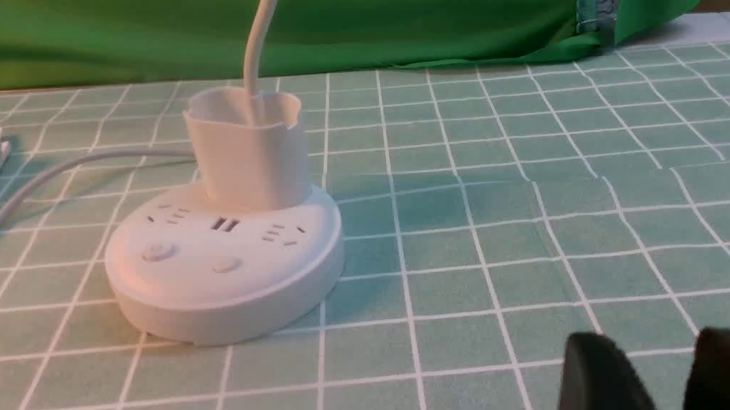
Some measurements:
> What's the z-distance of pixel column 661, row 58 from the camera?
a. 61 cm b. 31 cm c. 44 cm
a
> Between pixel column 513, row 225 and pixel column 582, row 289, which is further from where the shot was taken?
a. pixel column 513, row 225 b. pixel column 582, row 289
a
> Is pixel column 649, row 87 more remote from the camera than pixel column 553, row 290?
a. No b. Yes
b
> Distance between pixel column 553, row 290 and pixel column 513, row 225 please
a. 29 cm b. 6 cm c. 17 cm d. 11 cm
b
